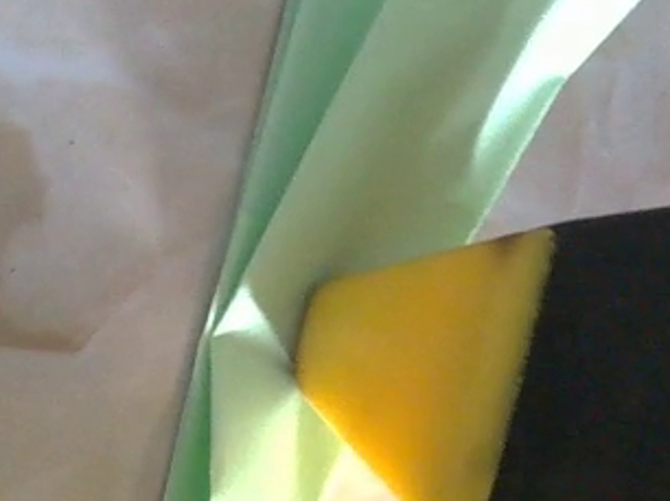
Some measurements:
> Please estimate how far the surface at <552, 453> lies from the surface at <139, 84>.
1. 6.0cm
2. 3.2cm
1. 6.0cm
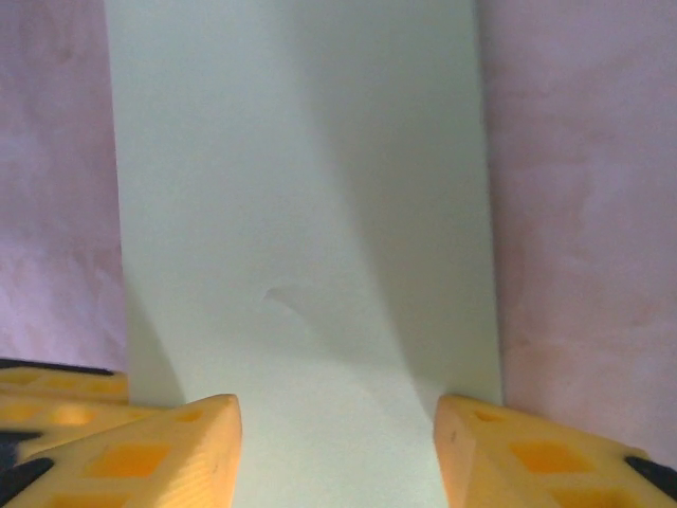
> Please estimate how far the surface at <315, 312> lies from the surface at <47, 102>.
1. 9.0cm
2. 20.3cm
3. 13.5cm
3. 13.5cm
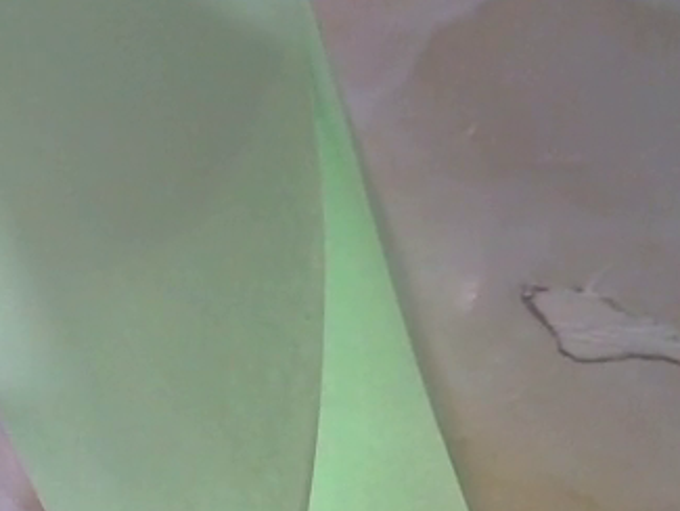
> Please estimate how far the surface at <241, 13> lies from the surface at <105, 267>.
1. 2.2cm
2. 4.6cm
2. 4.6cm
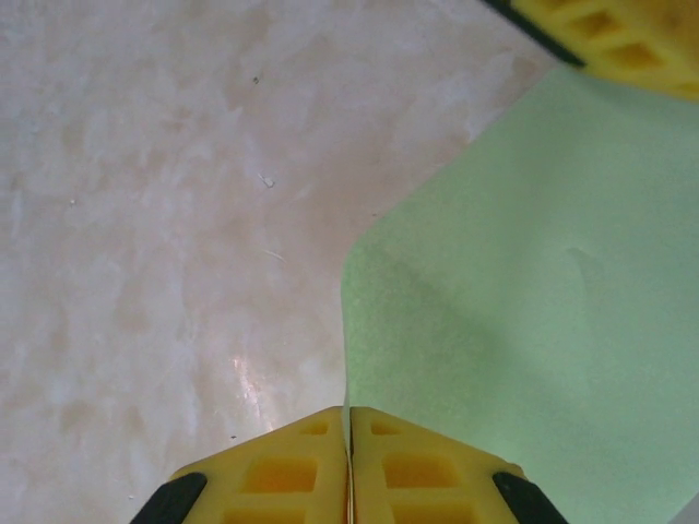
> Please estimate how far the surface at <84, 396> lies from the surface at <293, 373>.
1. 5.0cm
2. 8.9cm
2. 8.9cm
